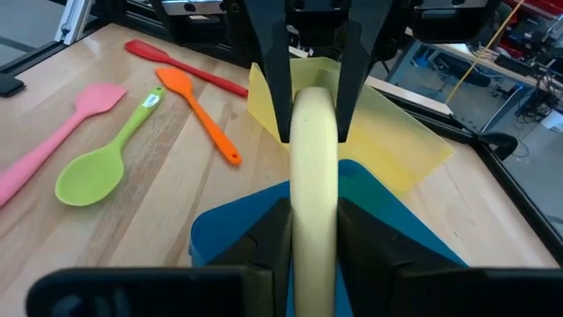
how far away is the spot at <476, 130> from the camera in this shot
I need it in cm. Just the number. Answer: 60.0
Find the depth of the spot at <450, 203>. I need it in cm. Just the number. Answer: 41.9
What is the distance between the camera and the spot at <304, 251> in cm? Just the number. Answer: 8.9
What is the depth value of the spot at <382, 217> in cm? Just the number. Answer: 27.5
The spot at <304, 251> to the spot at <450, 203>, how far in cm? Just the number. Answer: 41.0
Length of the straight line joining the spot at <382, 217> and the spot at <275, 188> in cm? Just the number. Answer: 11.7
